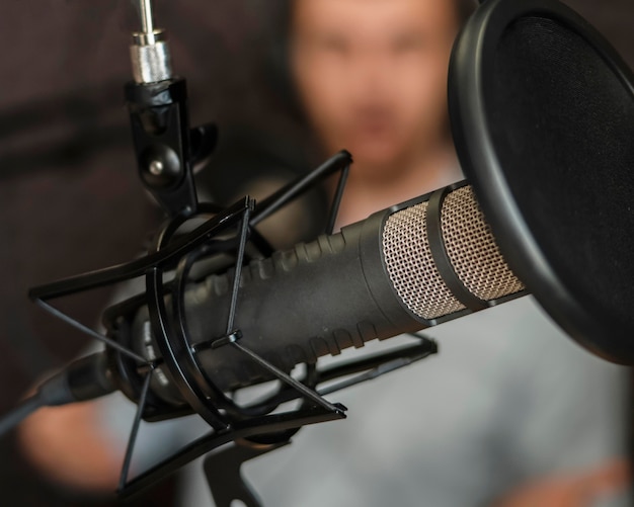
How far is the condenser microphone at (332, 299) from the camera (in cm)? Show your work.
Edge pixels: (192, 344), (490, 234)
Physical span parallel to the image plane ~ 13.7 cm
Apparent span = sqrt((490 - 192)**2 + (344 - 234)**2) = 318 px
Focal length ~ 1440 px
Distance from the camera = focal length * physical span / apparent span = 1440 * 13.7 / 318 = 62.0 cm
